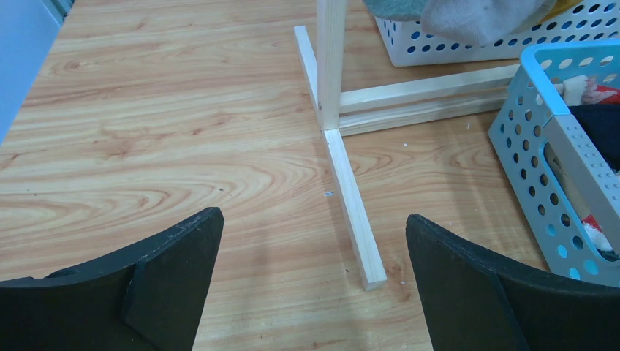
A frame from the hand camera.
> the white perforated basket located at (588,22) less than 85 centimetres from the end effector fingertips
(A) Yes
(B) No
(A) Yes
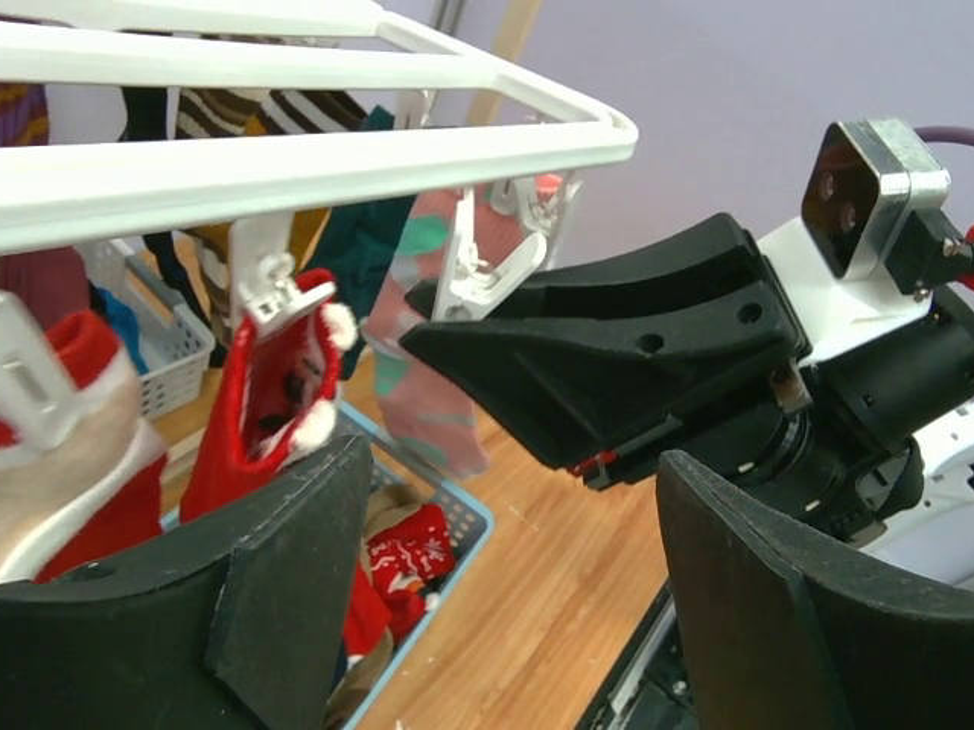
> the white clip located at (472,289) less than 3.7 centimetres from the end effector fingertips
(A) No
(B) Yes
(A) No
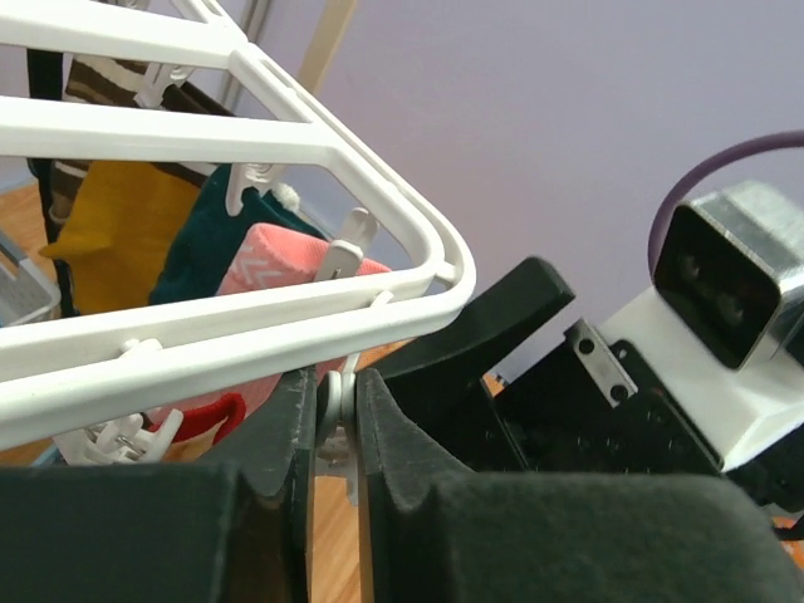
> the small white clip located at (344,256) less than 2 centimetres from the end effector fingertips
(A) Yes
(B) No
(B) No
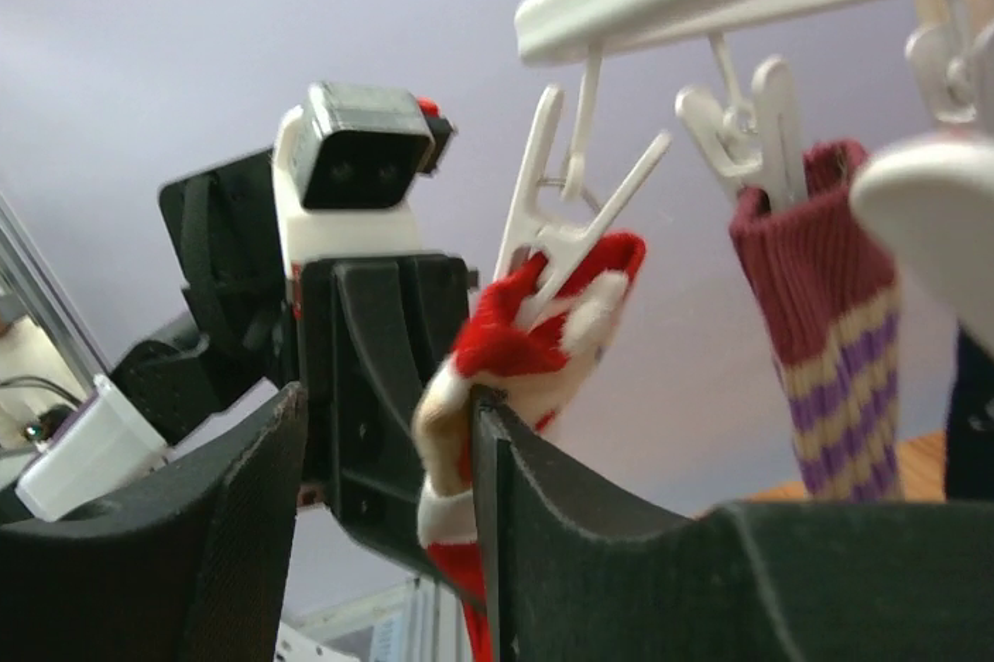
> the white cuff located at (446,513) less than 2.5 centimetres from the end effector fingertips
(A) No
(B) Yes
(A) No
